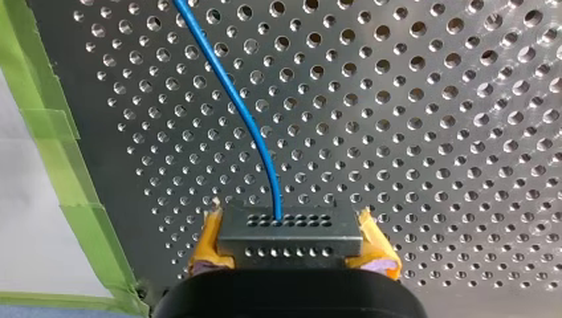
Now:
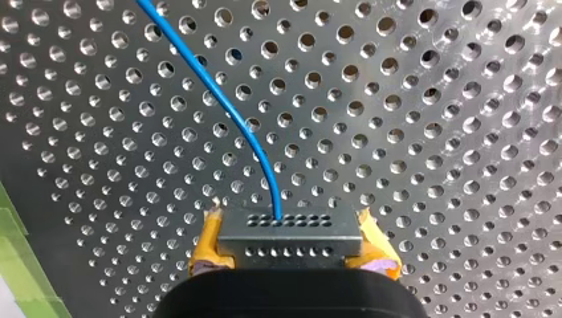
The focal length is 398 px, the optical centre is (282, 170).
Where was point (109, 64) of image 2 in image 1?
out of view
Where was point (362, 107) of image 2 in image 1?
[421, 34]
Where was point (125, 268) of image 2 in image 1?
[170, 180]
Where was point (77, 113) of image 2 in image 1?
[145, 19]
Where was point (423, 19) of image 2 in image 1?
out of view
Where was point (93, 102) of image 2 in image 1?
[161, 10]
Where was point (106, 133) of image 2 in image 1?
[170, 42]
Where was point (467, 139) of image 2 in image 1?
[517, 73]
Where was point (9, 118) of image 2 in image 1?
[77, 20]
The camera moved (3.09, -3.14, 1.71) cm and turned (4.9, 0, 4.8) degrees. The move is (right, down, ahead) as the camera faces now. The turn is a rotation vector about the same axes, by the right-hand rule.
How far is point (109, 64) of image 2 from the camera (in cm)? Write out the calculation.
Match in image 1: out of view, so can't triangulate
Depth by eye ≈ 22.8 cm
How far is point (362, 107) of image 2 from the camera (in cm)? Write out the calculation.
Match in image 1: (421, 34)
Lens distortion: small
Corrected for the turn = (421, 34) rotated by (-4.9, 0, -4.8) degrees = (407, 60)
Shift in y = 60 - 107 = -47 px
Pixels from centre = 60 - 170 = -110 px
Depth = (focal length × move down - pixels from centre × move ahead) / shift = (398 × (-3.14) - (-110) × 1.71) / (-47) = (-1249.72 - (-188.1)) / (-47) = -1061.62 / (-47) = 22.6 cm
